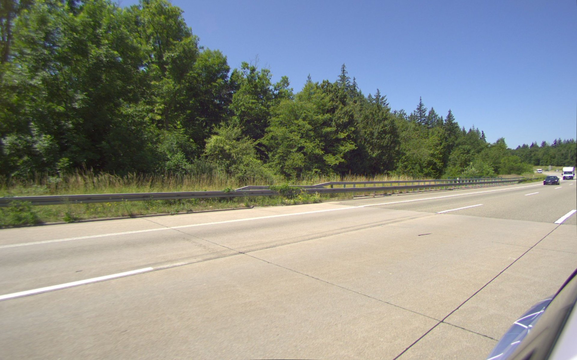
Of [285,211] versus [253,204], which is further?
[253,204]

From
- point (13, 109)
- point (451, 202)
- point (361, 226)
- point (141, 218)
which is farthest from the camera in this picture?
point (451, 202)

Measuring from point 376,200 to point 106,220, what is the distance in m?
15.1

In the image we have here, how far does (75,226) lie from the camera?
9389 millimetres

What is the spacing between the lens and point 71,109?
1446 centimetres

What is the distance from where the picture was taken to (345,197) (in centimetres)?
1993

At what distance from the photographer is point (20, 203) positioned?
31.5 ft

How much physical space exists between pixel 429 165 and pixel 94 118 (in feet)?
205

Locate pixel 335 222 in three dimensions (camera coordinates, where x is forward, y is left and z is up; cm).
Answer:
(1001, -172, -149)

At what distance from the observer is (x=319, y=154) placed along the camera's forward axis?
28738 mm

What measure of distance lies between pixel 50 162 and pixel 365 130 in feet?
107

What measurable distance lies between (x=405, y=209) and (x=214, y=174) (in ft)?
37.8

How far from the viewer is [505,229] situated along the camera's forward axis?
27.8 feet

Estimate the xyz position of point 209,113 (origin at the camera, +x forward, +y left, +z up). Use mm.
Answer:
(43026, 10853, 8747)

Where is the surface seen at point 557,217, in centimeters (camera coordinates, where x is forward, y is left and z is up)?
(1097, -1003, -144)

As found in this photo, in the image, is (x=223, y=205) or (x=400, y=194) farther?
(x=400, y=194)

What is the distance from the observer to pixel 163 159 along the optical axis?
2181cm

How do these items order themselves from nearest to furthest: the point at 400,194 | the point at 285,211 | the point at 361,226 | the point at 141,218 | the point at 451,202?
the point at 361,226 → the point at 141,218 → the point at 285,211 → the point at 451,202 → the point at 400,194

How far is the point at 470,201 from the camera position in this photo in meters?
18.8

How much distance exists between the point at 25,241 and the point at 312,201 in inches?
514

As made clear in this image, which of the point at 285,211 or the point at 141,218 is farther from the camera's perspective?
the point at 285,211

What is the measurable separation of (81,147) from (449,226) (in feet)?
54.0

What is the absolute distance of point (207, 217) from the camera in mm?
11329
